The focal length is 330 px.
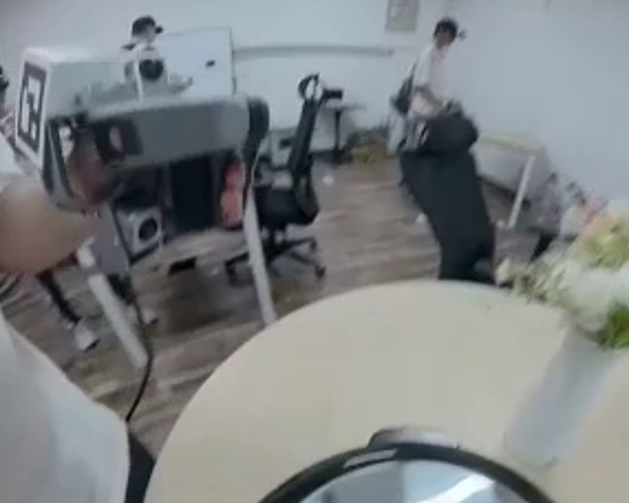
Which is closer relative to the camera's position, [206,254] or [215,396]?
[215,396]

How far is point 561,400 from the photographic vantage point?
29.9 cm

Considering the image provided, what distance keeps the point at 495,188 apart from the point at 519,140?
1.185m

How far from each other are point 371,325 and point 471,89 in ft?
15.337

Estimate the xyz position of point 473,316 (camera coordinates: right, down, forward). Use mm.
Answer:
(346, 131, 675)

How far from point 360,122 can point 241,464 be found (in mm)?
5297

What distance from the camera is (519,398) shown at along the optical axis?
1.528ft

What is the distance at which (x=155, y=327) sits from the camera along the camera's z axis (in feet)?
6.694

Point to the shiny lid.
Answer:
(396, 477)

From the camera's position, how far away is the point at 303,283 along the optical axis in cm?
224.9

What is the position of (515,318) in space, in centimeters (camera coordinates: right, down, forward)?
(44.7, 13.1, 65.4)

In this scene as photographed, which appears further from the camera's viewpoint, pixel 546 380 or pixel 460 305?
pixel 460 305

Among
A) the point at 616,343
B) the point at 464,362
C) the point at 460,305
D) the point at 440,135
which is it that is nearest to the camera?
the point at 616,343

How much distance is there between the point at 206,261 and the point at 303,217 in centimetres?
94.4

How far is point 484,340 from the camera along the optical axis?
60.6 centimetres

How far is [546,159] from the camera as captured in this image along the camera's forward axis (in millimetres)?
3150

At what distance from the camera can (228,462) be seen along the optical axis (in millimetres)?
454

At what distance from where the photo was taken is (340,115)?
5.093 m
